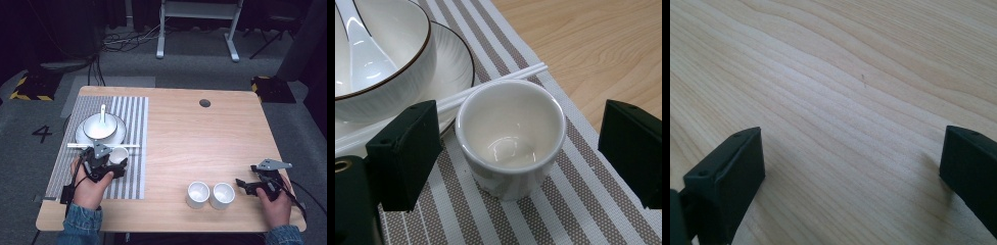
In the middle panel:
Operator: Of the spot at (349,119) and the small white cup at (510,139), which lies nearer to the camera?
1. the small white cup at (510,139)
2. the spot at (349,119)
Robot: 2. the spot at (349,119)
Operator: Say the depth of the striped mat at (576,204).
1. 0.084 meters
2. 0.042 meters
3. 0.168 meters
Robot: 3. 0.168 meters
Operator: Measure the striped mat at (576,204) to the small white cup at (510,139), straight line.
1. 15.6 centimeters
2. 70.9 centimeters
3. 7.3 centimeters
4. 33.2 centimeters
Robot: 3. 7.3 centimeters
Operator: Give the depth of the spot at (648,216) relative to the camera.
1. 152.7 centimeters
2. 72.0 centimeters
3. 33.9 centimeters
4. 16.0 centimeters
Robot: 4. 16.0 centimeters
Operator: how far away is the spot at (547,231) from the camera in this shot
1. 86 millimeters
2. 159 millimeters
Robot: 2. 159 millimeters
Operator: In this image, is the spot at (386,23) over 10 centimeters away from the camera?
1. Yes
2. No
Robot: 1. Yes
